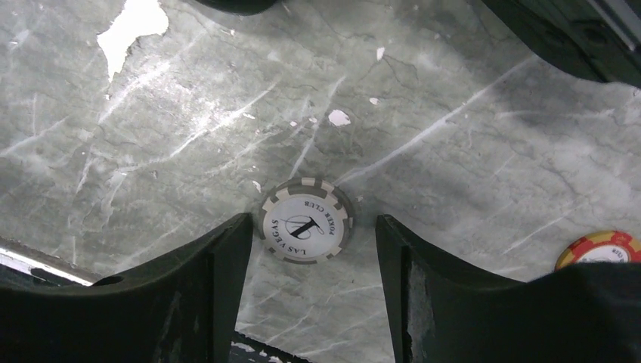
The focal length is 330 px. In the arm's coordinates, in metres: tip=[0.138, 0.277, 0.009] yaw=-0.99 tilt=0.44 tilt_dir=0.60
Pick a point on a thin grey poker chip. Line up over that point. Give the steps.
Thin grey poker chip: pixel (305, 215)
Going straight down, the gripper lands at: (313, 221)
Error right in the picture ~ -0.003 m
Error up in the picture ~ 0.005 m
Picture right, in the arm's axes = (cos(yaw), sin(yaw)) = (cos(-0.99), sin(-0.99)) = (0.549, -0.836)
Picture up, in the arm's axes = (-sin(yaw), cos(yaw)) = (0.836, 0.549)
Move = error right * picture right + error up * picture up = -0.003 * (0.549, -0.836) + 0.005 * (0.836, 0.549) = (0.003, 0.005) m
Goal = tip + move = (0.138, 0.277) + (0.003, 0.005) = (0.141, 0.282) m
Length of the move = sqrt(0.003**2 + 0.005**2) = 0.006 m
Already lined up (within 0.02 m)? 0.006 < 0.02, so yes
